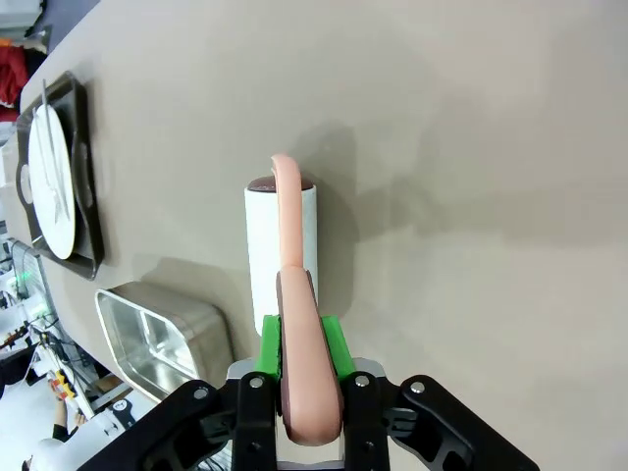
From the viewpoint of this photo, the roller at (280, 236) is 0.18 m away.
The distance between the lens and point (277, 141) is 0.24 m.
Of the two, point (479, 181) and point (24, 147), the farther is point (24, 147).
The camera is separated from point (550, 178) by 0.16 m.
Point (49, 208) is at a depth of 0.51 m.
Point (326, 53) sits 0.20 m from the camera.
